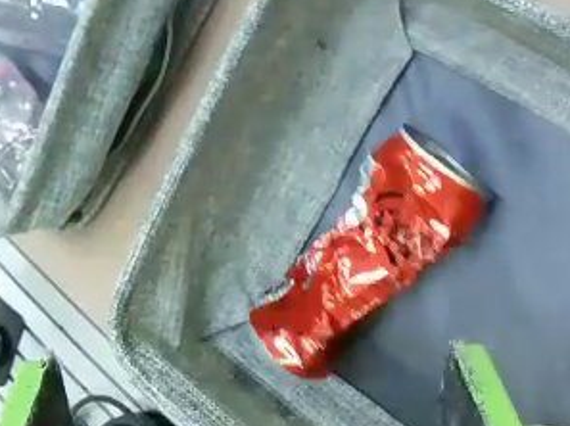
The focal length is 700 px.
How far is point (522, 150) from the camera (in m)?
0.300
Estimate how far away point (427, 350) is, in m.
0.321
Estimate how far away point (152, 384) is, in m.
0.318
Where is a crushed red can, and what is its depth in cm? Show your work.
Location: (419, 204)
Edges: (267, 346), (454, 159)
Size in the image = √((454 - 267)² + (346 - 159)²) = 264 px
Physical size ≈ 11.8 cm
Distance from the camera = focal length × physical size / size in the image = 700 × 11.8 / 264 = 31.3 cm
